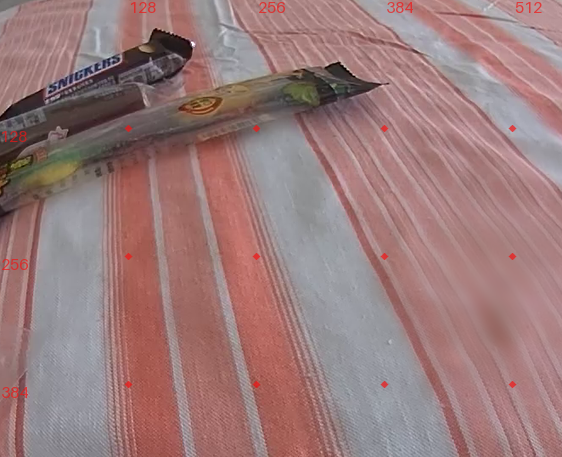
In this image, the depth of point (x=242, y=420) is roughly 12 centimetres.
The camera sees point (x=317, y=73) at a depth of 23 centimetres.
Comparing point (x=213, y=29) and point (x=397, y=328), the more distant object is point (x=213, y=29).
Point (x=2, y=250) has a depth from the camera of 18 centimetres.
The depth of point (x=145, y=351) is 14 centimetres.
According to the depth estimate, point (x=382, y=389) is 13 centimetres from the camera.
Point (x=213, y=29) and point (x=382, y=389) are 26 centimetres apart.
